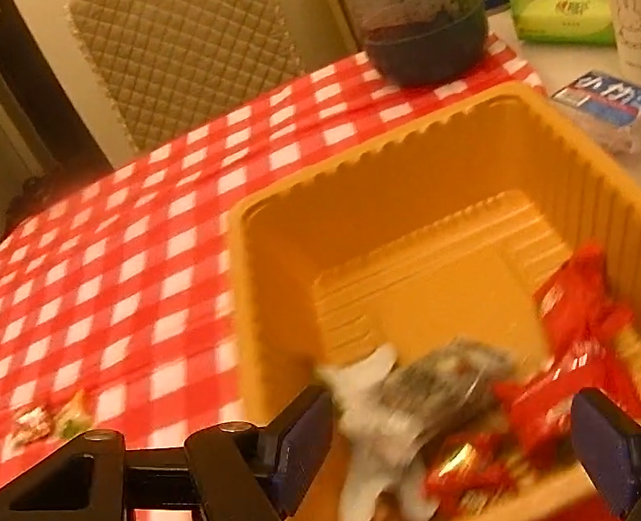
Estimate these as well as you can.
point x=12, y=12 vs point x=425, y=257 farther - Point x=12, y=12
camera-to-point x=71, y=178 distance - 123.3 inches
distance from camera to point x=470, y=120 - 15.0 inches
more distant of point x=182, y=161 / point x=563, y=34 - Point x=182, y=161
